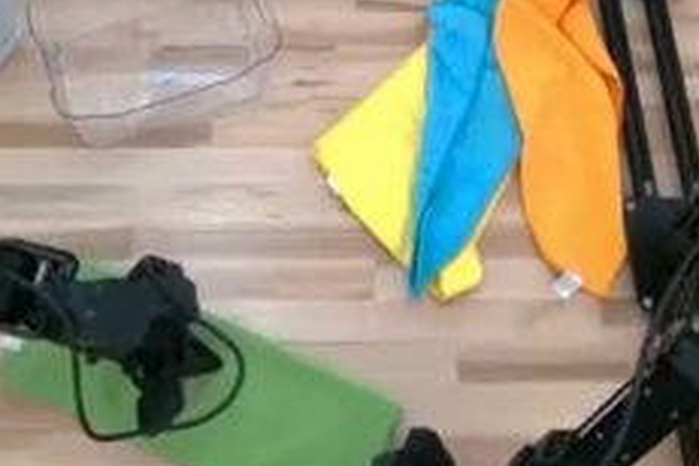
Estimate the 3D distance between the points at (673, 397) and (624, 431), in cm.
5.2
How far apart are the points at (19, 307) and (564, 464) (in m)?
0.470
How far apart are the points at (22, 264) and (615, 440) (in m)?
0.503
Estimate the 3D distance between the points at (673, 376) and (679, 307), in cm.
5.1
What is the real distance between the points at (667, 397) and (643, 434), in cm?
4.1
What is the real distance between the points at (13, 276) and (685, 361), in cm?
53.8
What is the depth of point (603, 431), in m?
0.710
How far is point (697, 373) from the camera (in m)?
0.651
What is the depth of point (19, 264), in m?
0.853
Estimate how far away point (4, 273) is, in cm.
83.7
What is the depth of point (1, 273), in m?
0.834
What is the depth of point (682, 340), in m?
0.659
